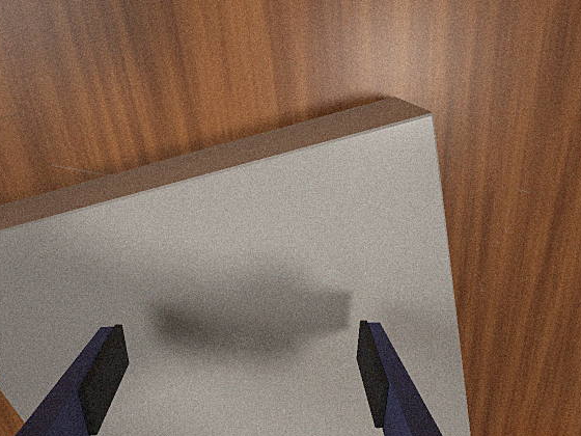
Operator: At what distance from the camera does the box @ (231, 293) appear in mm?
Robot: About 146 millimeters
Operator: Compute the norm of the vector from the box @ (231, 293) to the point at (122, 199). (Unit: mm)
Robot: About 49 millimeters
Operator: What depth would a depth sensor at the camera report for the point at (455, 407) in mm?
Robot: About 175 millimeters
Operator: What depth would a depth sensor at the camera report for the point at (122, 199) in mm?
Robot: About 130 millimeters
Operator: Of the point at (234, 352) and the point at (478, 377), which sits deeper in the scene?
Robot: The point at (478, 377)
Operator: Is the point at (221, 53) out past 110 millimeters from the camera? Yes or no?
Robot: Yes
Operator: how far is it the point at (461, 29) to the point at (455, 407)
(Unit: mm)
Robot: About 154 millimeters
